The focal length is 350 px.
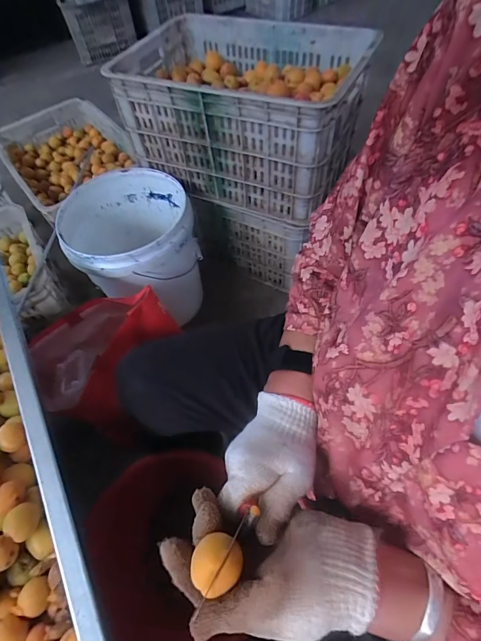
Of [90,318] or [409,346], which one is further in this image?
[90,318]

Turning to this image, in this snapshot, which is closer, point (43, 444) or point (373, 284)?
point (373, 284)

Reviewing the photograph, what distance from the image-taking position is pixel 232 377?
1.599ft

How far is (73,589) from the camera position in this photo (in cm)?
35.6

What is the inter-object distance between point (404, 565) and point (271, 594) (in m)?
0.099

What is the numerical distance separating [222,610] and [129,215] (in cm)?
93.0

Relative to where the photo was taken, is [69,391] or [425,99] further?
[69,391]

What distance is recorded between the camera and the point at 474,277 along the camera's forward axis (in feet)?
0.609

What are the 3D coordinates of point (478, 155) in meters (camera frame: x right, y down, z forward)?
(0.125, -0.087, 0.188)

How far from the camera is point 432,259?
20.5cm

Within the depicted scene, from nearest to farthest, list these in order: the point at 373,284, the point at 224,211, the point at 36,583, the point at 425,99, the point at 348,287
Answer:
the point at 425,99 → the point at 373,284 → the point at 348,287 → the point at 36,583 → the point at 224,211

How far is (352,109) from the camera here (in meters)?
0.770

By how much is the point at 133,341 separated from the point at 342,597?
1.746 feet

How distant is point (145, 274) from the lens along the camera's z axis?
77.9cm

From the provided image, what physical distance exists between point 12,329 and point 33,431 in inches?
6.79

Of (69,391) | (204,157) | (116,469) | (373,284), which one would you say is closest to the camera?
(373,284)

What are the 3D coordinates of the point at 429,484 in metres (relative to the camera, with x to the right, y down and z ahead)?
(0.121, 0.105, 0.225)

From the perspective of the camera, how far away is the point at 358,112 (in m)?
0.833

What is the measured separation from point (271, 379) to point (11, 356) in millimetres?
390

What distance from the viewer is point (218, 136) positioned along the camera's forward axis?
0.761 meters

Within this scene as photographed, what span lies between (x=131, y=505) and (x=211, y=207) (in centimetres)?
70.6

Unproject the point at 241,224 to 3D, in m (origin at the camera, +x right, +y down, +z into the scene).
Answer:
(0.002, -0.255, 0.936)

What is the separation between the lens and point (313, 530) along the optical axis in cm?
26.2
